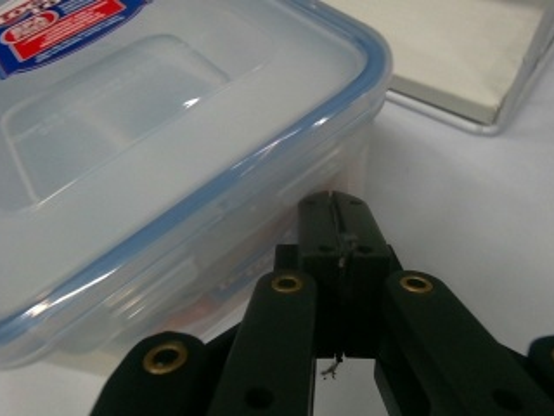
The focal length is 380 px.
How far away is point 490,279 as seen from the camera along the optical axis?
0.124 meters

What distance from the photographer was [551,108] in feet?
0.522

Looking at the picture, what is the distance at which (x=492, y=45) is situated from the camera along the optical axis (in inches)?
6.54

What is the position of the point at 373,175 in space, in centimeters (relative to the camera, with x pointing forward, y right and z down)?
(15.6, 4.0, -1.3)

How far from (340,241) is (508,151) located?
0.110m

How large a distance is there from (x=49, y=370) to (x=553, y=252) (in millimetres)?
179

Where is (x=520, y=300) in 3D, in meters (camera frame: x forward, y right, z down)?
(0.119, 0.079, 0.030)

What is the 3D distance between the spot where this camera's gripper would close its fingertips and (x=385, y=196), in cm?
4.9

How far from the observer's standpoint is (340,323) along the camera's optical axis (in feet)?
0.260

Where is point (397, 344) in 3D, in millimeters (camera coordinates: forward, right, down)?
(67, 22, 25)

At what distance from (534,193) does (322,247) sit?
0.106 metres

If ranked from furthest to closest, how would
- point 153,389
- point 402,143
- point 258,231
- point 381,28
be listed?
point 381,28
point 402,143
point 258,231
point 153,389

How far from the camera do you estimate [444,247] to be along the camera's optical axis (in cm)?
13.4

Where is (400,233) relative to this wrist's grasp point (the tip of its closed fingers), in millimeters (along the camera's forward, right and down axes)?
(27, 33, 3)

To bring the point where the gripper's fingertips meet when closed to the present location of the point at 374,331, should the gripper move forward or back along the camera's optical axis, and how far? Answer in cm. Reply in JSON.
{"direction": "back", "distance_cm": 3.4}

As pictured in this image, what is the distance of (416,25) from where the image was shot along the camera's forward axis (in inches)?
7.23

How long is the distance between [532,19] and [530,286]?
131 millimetres

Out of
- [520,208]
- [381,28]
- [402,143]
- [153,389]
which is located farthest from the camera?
[381,28]

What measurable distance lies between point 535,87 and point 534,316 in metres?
0.110

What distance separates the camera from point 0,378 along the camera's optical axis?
13.4 cm

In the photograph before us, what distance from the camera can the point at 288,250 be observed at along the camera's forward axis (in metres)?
0.092

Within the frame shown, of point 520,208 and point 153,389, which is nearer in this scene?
point 153,389

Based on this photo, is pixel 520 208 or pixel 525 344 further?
pixel 520 208

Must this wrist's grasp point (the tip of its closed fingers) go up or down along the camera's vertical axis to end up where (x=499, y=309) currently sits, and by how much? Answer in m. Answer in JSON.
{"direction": "down", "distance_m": 0.026}

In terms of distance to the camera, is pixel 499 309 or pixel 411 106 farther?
pixel 411 106

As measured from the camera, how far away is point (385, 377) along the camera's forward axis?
0.073m

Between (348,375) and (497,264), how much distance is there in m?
0.065
